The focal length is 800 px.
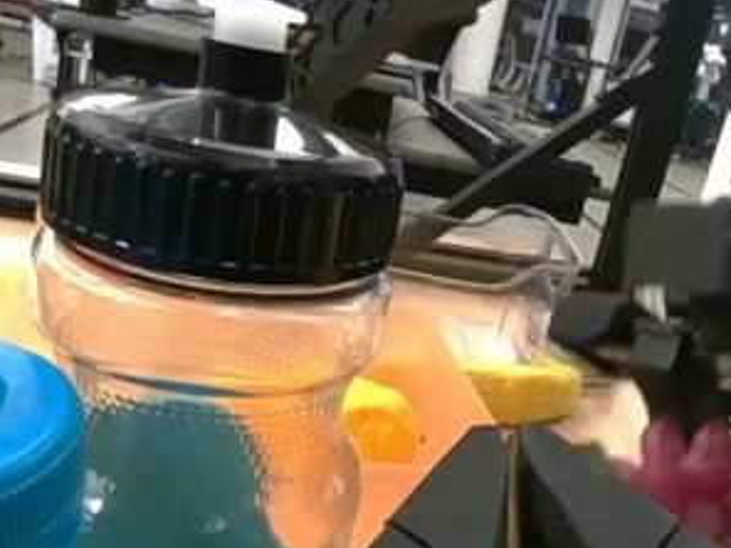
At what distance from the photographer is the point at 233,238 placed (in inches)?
5.31

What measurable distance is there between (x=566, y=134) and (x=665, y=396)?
0.50 meters

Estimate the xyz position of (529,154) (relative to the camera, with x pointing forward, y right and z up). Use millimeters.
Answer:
(778, 162, 117)

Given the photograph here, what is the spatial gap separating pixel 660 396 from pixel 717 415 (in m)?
0.02

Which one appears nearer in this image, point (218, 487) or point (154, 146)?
point (154, 146)

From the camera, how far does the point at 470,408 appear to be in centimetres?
40.0

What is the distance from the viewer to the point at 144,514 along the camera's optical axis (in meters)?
0.15

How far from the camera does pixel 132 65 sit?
1.09m

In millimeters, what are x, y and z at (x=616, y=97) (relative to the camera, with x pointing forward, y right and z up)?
(750, 239, 168)

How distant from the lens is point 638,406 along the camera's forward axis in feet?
1.90

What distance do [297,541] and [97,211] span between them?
0.262 feet

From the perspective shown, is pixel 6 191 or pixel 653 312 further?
pixel 6 191

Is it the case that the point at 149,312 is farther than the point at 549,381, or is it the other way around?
the point at 549,381

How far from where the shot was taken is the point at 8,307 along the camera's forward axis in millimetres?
412

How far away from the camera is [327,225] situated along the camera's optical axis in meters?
0.14

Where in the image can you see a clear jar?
[216,332]

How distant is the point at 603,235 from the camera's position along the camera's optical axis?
0.80 metres

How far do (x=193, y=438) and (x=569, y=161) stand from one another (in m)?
0.79
